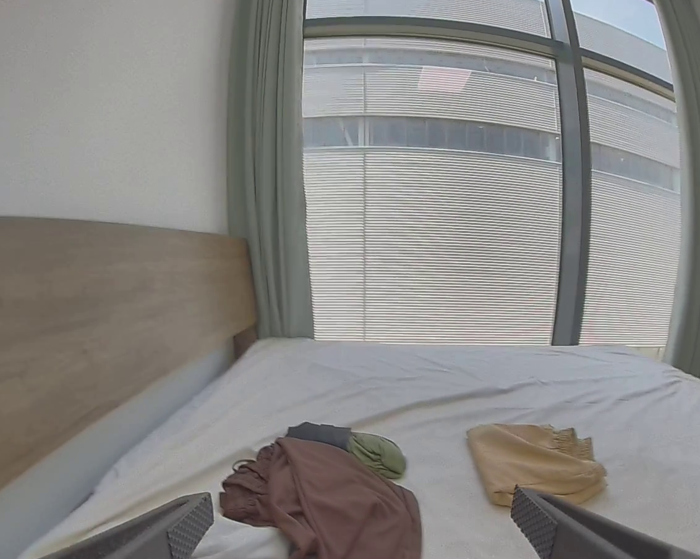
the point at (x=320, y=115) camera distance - 1.59 m
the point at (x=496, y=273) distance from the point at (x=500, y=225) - 0.25 m
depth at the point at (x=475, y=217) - 1.57 m
